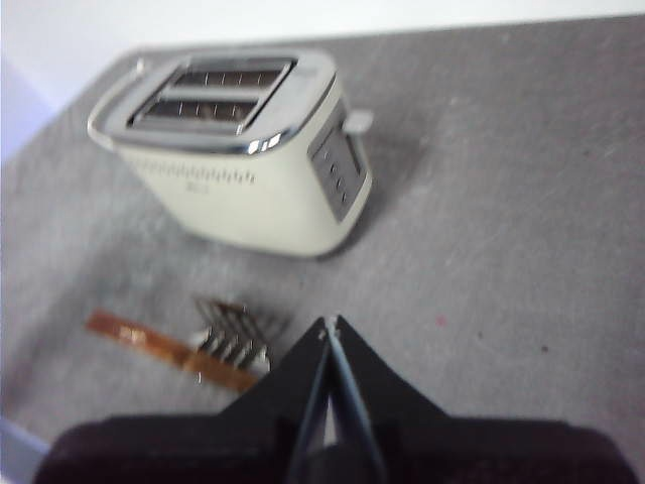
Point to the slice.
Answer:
(166, 349)

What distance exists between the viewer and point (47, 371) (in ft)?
1.750

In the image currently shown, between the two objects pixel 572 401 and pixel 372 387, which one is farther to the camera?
pixel 572 401

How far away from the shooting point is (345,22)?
2.656 feet

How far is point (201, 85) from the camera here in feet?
1.560

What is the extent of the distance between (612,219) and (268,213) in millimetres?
335

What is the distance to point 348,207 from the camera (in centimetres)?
48.9

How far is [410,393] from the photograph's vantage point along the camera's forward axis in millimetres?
88

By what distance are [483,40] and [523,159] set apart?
26.4 cm

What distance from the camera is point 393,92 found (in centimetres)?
67.3

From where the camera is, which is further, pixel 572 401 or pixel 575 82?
pixel 575 82

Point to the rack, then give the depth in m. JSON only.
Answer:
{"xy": [234, 338], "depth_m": 0.482}

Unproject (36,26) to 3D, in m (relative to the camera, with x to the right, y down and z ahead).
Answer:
(-0.776, -0.565, 1.197)

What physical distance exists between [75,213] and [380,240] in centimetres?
50.5

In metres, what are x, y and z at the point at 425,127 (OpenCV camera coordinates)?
(0.126, -0.150, 0.605)

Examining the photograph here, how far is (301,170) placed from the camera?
41.2cm

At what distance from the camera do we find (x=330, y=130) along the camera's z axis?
16.83 inches

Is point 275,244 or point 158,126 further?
point 275,244

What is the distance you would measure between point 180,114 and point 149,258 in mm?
234
